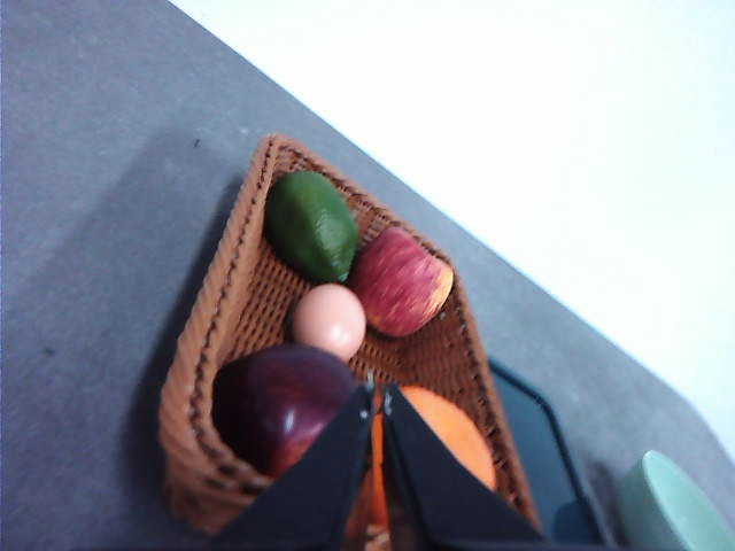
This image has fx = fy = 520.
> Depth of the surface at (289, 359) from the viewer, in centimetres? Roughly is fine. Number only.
21
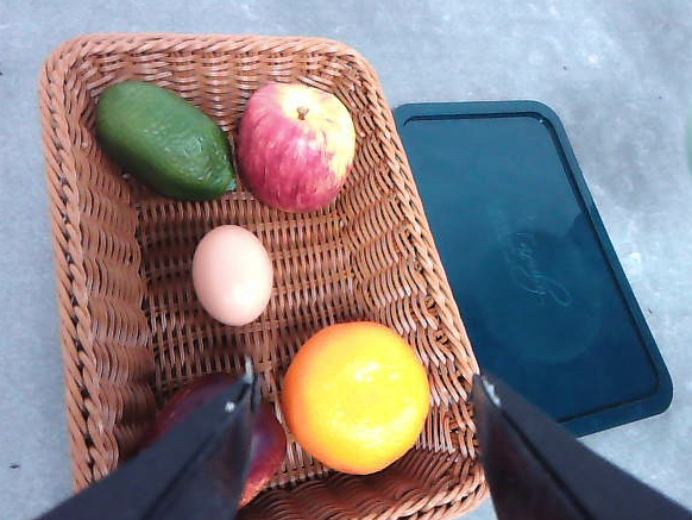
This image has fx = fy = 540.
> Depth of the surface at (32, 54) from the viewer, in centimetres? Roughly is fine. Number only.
37
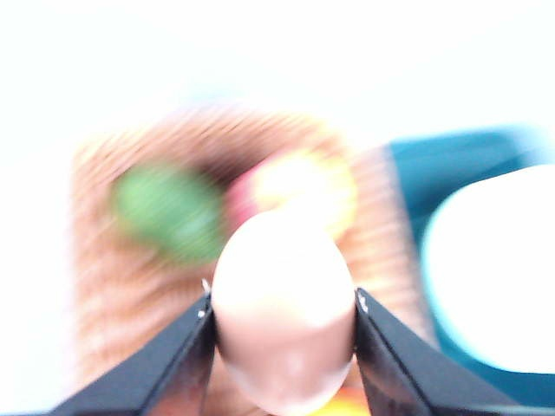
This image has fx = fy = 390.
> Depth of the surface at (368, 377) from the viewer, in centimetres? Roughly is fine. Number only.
11
